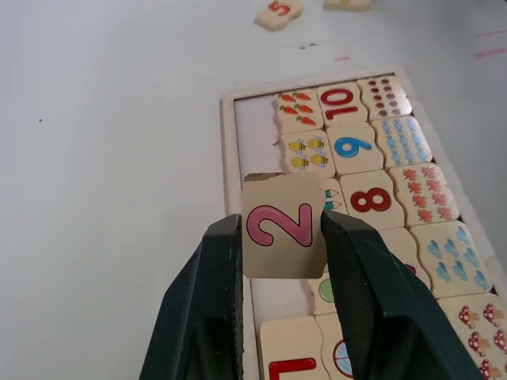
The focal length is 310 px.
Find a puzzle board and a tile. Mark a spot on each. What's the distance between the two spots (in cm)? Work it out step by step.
Puzzle board: at (394, 130), depth ≈ 19.0 cm
Tile: at (356, 153), depth ≈ 18.5 cm
Gap in the image plane ≈ 3.0 cm
Depth gap = 19.0 − 18.5 = 0.5 cm
Straight-line distance = √(gap in the image plane² + depth gap²) = √(3.0² + 0.5²) = 3.0 cm
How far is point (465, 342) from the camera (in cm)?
13.3
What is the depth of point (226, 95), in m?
0.225
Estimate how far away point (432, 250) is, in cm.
15.3
